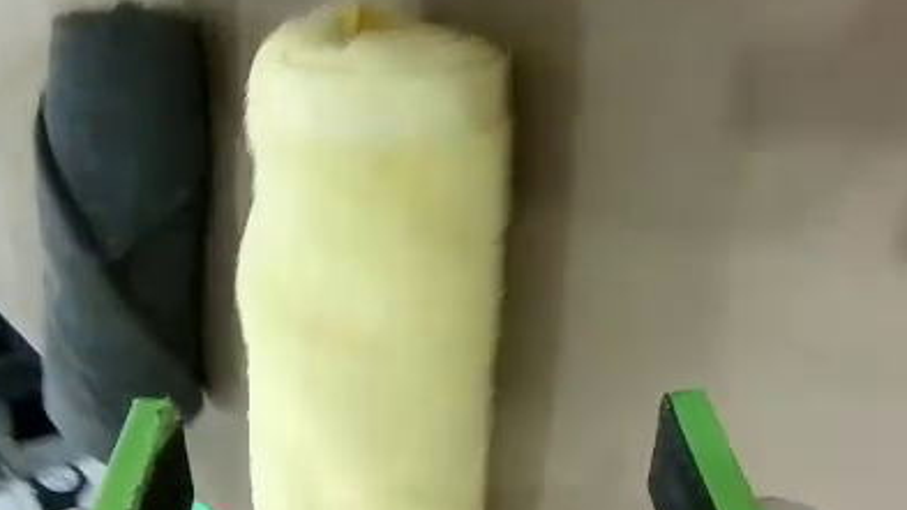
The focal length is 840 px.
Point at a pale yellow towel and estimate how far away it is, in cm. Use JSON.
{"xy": [370, 331], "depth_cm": 23.5}
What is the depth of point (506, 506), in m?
0.285
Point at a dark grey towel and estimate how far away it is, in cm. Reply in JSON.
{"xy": [123, 215], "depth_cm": 35.8}
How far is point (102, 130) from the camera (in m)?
0.349
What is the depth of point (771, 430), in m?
0.213
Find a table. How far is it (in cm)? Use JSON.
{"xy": [850, 167], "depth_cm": 19.2}
